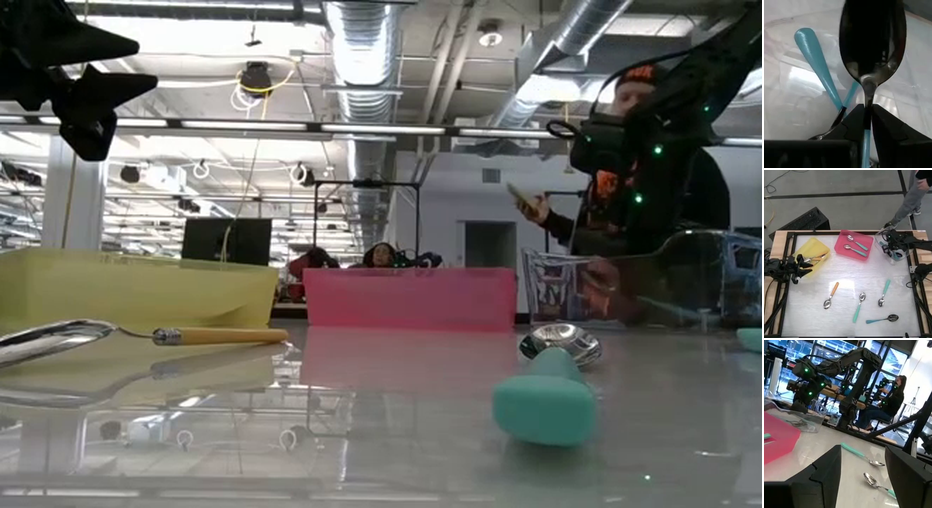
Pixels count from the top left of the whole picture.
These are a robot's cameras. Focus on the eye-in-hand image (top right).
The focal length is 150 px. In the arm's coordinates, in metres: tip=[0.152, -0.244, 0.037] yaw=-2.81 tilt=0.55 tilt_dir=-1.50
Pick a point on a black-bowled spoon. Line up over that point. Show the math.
Black-bowled spoon: at (872, 42)
Where the gripper would land: (856, 110)
Error right in the picture ~ 0.000 m
Error up in the picture ~ 0.047 m
Picture right, in the arm's axes = (cos(yaw), sin(yaw)) = (cos(-2.81), sin(-2.81)) = (-0.946, -0.326)
Picture up, in the arm's axes = (-sin(yaw), cos(yaw)) = (0.326, -0.946)
Move = error right * picture right + error up * picture up = 0.000 * (-0.946, -0.326) + 0.047 * (0.326, -0.946) = (0.015, -0.044) m
Target = tip + move = (0.152, -0.244) + (0.015, -0.044) = (0.167, -0.288) m
Distance to move = sqrt(0.015**2 + (-0.044)**2) = 0.046 m
Lined up to begin with (within 0.02 m)? 0.046 >= 0.02, so no
